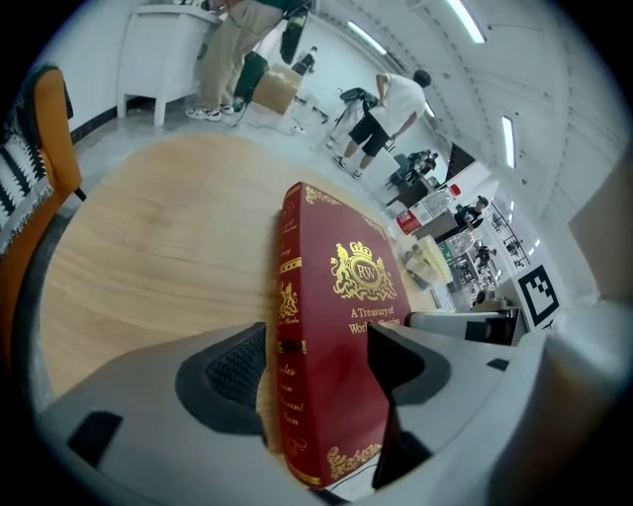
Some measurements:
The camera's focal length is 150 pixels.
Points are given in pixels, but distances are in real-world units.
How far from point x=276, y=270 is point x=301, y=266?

roughly 45 millimeters

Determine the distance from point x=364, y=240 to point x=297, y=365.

roughly 155 millimeters

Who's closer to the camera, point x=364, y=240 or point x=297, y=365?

point x=297, y=365

